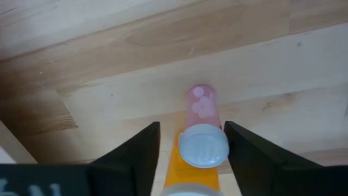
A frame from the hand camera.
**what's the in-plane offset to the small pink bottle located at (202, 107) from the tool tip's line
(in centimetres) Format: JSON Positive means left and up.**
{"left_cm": -0.7, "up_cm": 0.9}

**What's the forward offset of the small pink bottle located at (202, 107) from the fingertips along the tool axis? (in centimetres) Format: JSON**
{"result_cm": 1.1}

